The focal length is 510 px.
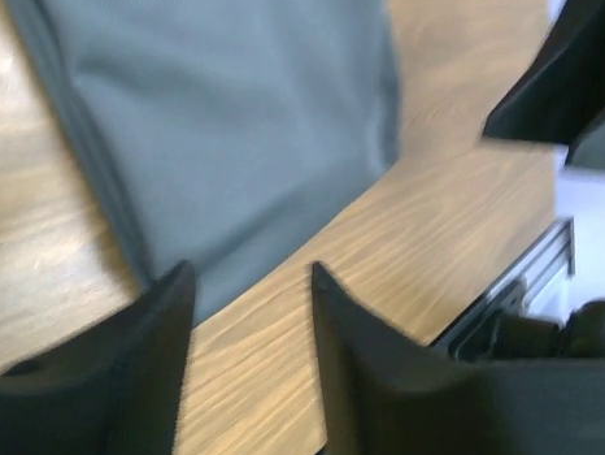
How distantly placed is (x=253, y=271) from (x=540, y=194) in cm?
54.5

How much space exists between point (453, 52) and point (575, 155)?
0.920 feet

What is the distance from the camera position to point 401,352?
0.271 feet

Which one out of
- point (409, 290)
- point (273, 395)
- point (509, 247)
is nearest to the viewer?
point (273, 395)

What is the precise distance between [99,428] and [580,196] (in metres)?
0.80

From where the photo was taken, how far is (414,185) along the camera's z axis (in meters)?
0.41

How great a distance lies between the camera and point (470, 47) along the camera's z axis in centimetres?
47.8

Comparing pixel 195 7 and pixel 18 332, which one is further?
pixel 195 7

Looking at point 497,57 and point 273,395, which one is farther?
point 497,57

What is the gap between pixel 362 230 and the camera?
358 mm

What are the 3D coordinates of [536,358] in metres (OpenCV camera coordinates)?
(0.222, 0.124, 0.500)

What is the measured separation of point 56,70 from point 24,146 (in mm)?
31

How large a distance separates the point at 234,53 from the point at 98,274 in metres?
0.12

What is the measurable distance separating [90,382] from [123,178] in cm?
14.9

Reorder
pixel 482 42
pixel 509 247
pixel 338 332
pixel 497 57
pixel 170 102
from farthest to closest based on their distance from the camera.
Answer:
pixel 509 247, pixel 497 57, pixel 482 42, pixel 170 102, pixel 338 332

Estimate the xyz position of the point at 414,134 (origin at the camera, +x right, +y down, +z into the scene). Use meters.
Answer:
(0.089, -0.074, 0.407)

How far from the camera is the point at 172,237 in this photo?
21.0cm

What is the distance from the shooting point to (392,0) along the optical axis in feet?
1.21

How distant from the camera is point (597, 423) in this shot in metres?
0.03

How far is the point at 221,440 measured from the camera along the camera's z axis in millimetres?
270

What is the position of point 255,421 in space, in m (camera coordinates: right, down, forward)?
(-0.027, 0.109, 0.289)

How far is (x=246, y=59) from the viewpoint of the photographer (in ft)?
0.78

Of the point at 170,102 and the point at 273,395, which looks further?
the point at 273,395
